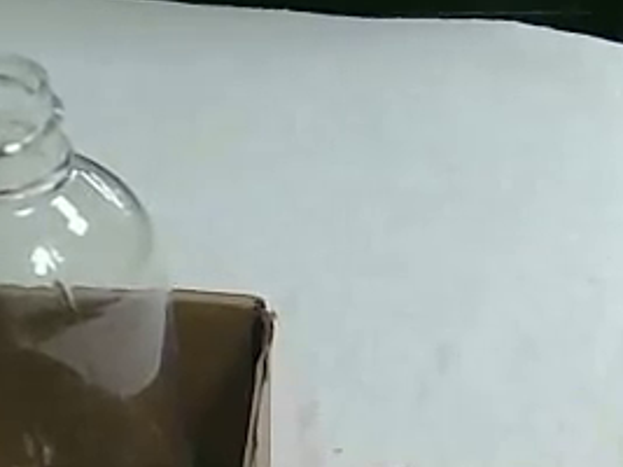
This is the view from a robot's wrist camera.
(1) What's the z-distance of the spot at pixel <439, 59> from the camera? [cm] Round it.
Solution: 40 cm
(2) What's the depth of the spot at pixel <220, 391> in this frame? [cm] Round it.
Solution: 21 cm
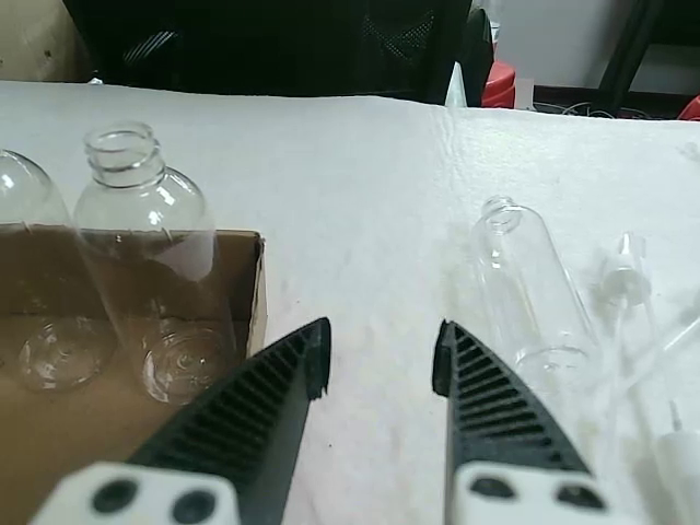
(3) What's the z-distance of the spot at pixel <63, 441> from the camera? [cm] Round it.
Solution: 19 cm
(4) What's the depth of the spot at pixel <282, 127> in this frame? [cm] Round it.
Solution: 39 cm
